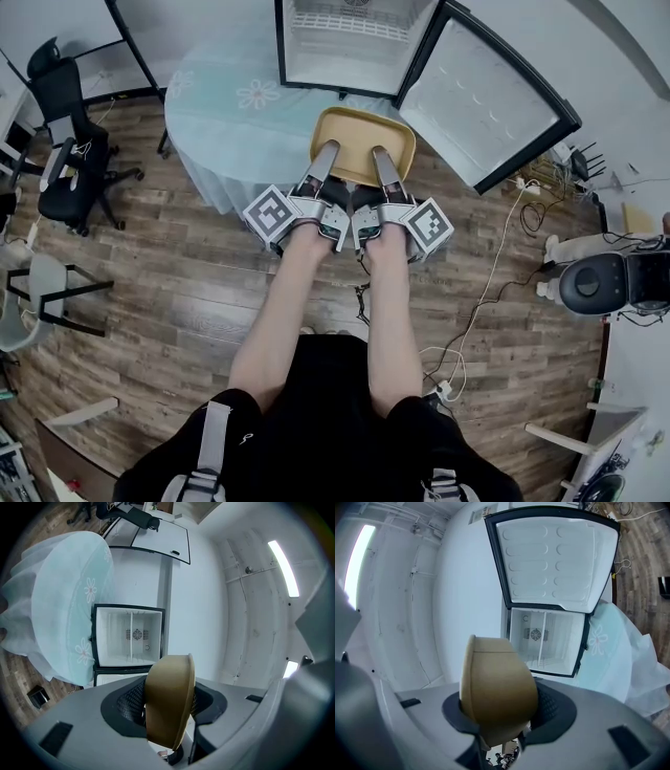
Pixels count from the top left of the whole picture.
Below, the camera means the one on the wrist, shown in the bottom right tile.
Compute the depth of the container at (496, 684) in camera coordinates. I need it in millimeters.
~73 mm.

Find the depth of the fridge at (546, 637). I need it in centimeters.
~65.2 cm.

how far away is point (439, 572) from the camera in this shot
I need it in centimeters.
~129.2 cm.

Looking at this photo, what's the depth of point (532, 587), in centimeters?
~34.0 cm.

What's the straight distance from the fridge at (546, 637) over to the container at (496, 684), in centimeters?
~67.8 cm.

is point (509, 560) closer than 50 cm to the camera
Yes.

